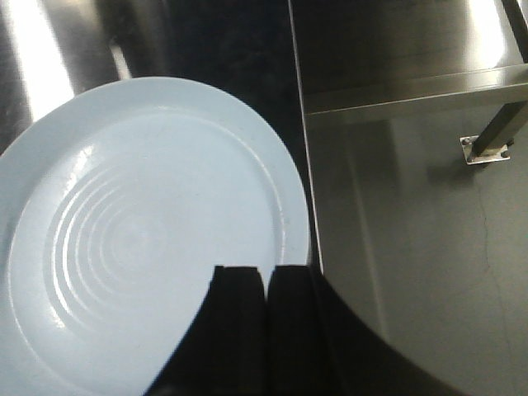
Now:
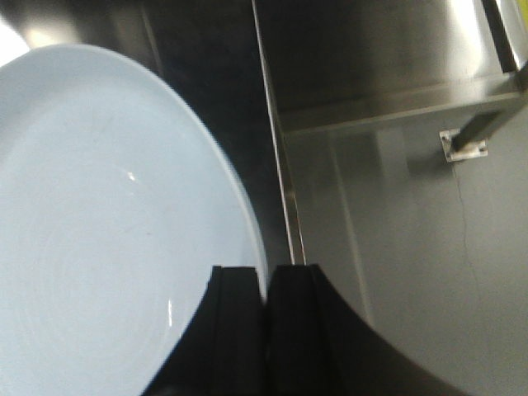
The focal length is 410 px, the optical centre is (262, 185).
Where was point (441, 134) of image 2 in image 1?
[461, 139]
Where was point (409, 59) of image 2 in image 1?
[429, 49]
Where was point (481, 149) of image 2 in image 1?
[503, 154]
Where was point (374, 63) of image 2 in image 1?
[394, 52]
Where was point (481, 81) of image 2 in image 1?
[502, 70]
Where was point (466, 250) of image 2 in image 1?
[486, 258]
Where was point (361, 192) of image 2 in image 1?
[378, 196]
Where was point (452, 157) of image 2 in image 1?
[472, 160]
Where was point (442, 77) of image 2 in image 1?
[462, 66]
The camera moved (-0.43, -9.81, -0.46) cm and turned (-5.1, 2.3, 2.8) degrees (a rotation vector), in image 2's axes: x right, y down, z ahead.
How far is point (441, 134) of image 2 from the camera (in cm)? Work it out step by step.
Match in image 1: (461, 139)
Lens distortion: small
Corrected for the turn = (461, 139) rotated by (5.1, -2.3, -2.8) degrees = (440, 93)
Disparity in y = 93 - 134 = -41 px
Pixels from centre = 93 - 185 = -92 px
Depth = (focal length × move down - pixels from centre × move ahead) / disparity = (410 × (-9.81) - (-92) × (-0.46)) / (-41) = (-4022.1 - 42.32) / (-41) = -4064.42 / (-41) = 99.1 cm
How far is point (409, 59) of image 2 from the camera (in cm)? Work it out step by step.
Match in image 1: (429, 49)
Lens distortion: small
Corrected for the turn = (429, 49) rotated by (5.1, -2.3, -2.8) degrees = (408, 2)
Disparity in y = 2 - 59 = -57 px
Pixels from centre = 2 - 185 = -183 px
Depth = (focal length × move down - pixels from centre × move ahead) / disparity = (410 × (-9.81) - (-183) × (-0.46)) / (-57) = (-4022.1 - 84.18) / (-57) = -4106.28 / (-57) = 72.0 cm
